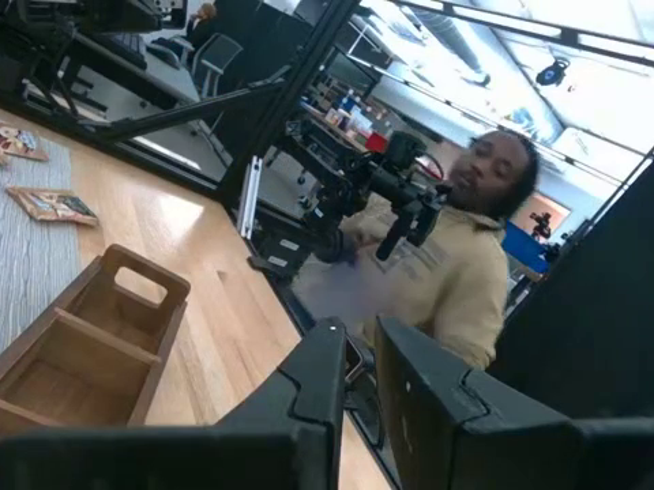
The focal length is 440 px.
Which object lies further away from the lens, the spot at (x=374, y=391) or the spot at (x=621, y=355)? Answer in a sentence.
Between the spot at (x=374, y=391) and the spot at (x=621, y=355), the object deeper in the scene is the spot at (x=621, y=355).
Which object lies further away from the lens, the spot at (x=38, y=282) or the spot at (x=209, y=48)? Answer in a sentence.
Between the spot at (x=38, y=282) and the spot at (x=209, y=48), the object deeper in the scene is the spot at (x=209, y=48).
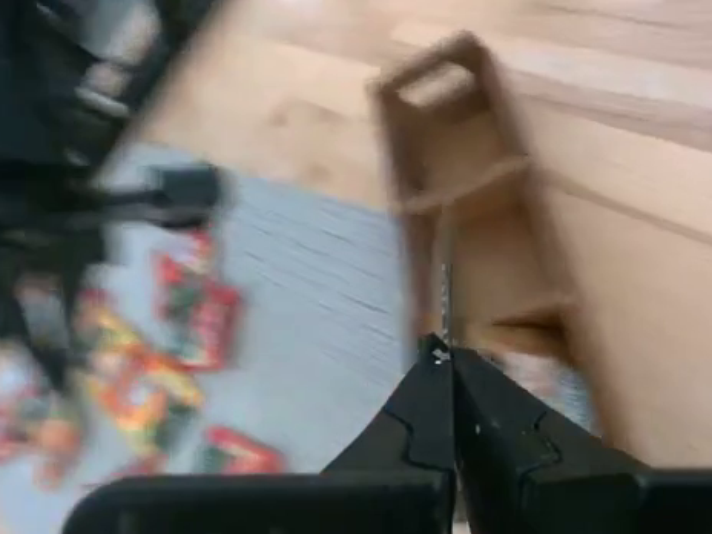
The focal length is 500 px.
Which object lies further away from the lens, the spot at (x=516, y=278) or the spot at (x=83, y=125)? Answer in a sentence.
Between the spot at (x=516, y=278) and the spot at (x=83, y=125), the object deeper in the scene is the spot at (x=83, y=125).
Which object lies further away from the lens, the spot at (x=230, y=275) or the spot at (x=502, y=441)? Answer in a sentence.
Between the spot at (x=230, y=275) and the spot at (x=502, y=441), the object deeper in the scene is the spot at (x=230, y=275).
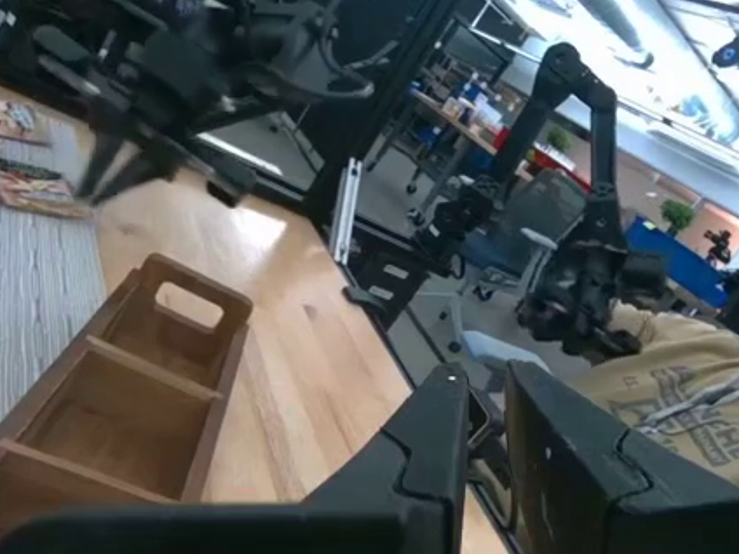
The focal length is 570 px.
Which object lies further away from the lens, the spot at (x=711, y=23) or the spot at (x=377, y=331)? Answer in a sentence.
Between the spot at (x=711, y=23) and the spot at (x=377, y=331), the object deeper in the scene is the spot at (x=711, y=23).
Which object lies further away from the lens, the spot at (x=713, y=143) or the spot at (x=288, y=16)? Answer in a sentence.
Between the spot at (x=713, y=143) and the spot at (x=288, y=16), the object deeper in the scene is the spot at (x=713, y=143).
